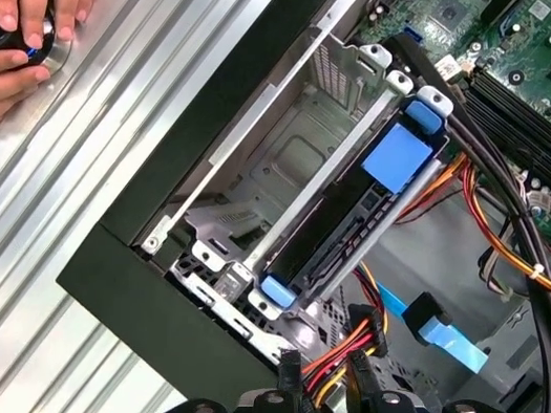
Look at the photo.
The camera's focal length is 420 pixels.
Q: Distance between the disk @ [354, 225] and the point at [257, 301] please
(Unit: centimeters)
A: 5.7 cm
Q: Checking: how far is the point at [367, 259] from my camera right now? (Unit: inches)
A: 13.5 in
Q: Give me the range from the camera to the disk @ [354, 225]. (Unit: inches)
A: 7.6 in
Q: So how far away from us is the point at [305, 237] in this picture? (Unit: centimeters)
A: 19.7 cm
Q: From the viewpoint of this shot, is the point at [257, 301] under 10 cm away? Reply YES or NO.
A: NO
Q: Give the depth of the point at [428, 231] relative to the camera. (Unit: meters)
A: 0.335 m
